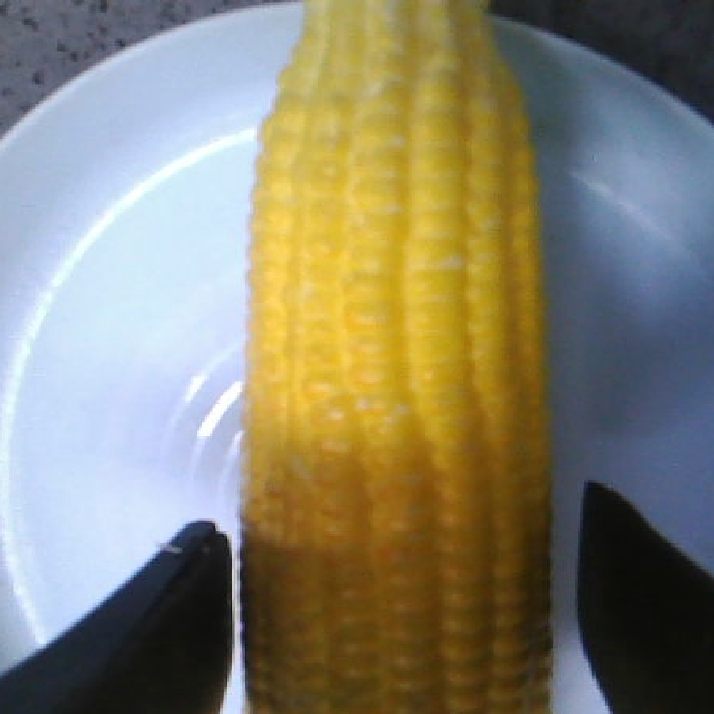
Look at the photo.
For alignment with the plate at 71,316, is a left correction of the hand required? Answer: yes
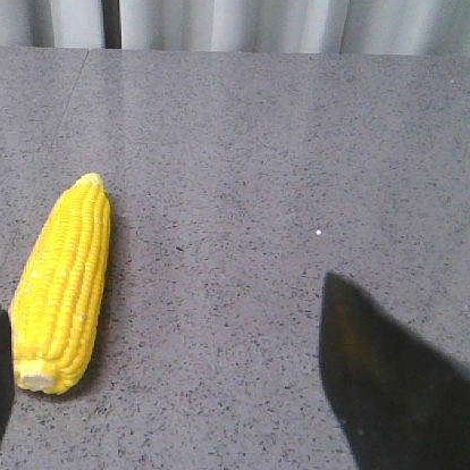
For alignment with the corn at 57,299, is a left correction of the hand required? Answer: yes
